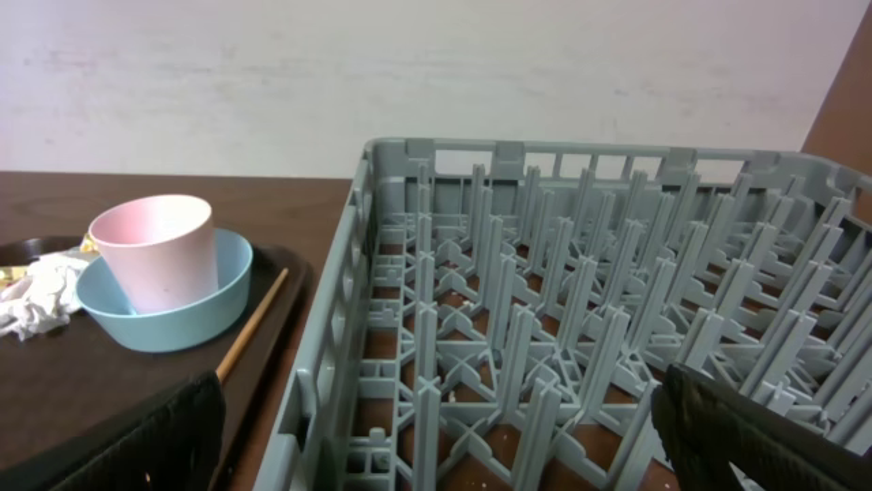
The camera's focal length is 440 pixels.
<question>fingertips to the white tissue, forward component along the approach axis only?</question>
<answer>20.8 cm</answer>
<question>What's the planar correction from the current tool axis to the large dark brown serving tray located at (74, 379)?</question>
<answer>24.1 cm to the left, then 13.4 cm down</answer>
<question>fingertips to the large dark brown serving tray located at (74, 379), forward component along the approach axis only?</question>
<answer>15.6 cm</answer>
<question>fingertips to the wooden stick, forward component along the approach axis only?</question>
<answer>19.3 cm</answer>
